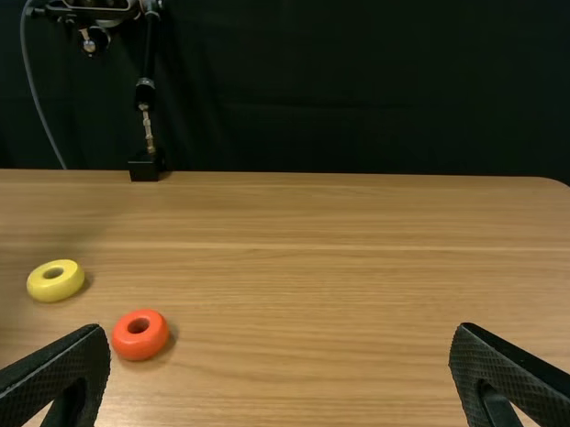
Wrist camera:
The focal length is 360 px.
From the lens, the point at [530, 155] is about 71.7 cm away.
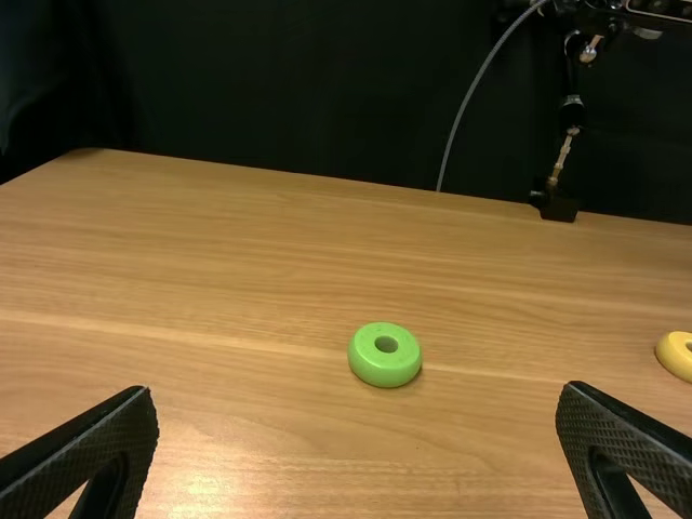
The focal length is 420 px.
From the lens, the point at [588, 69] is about 62.5 cm away.
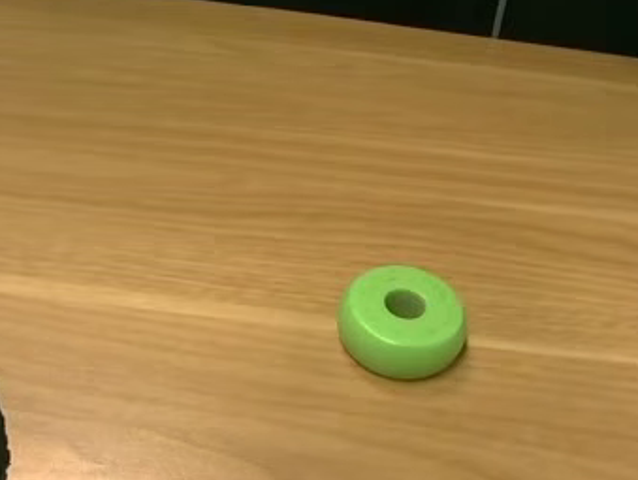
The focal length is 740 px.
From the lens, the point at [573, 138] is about 47.1 cm away.
